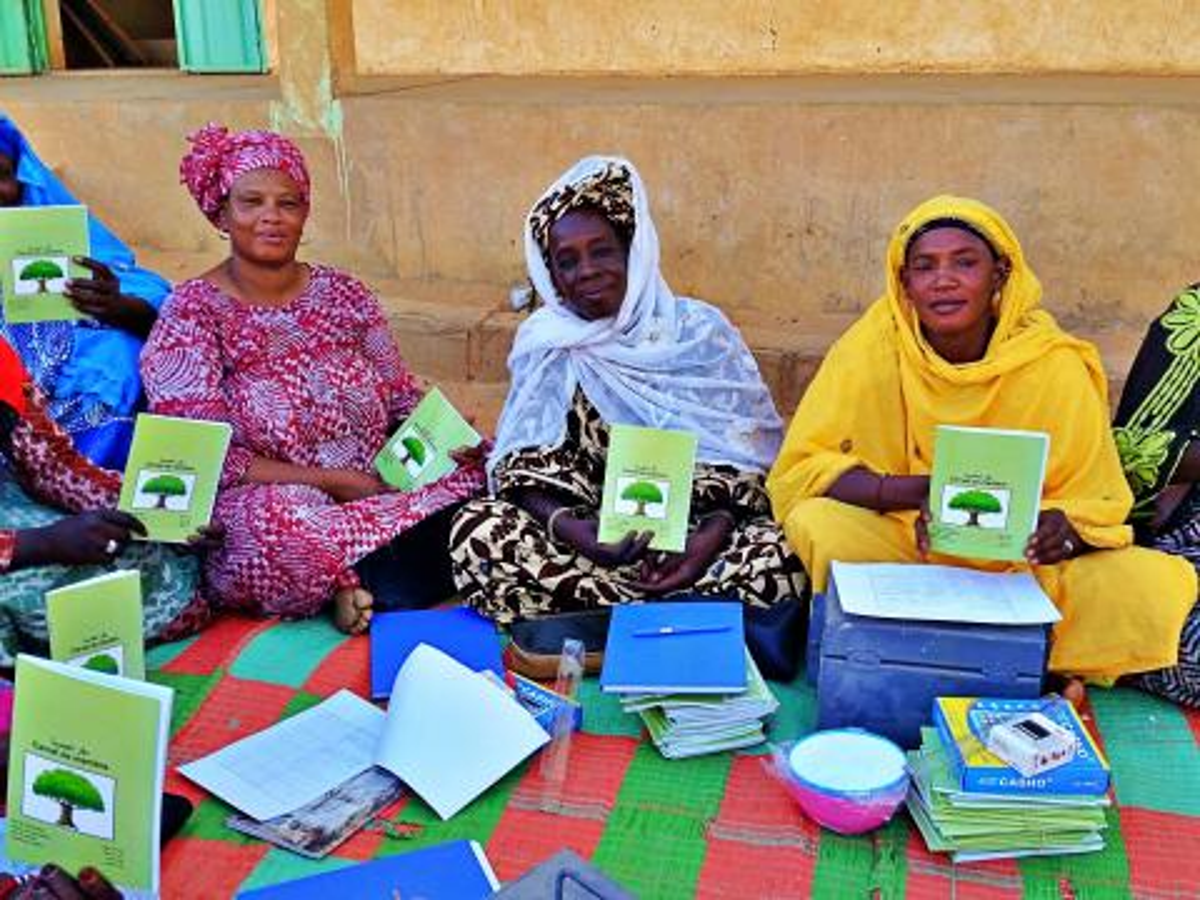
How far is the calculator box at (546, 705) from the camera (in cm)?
288.3
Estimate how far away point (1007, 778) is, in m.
2.373
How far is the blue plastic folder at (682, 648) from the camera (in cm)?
283.4
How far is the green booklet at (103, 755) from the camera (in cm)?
211.3
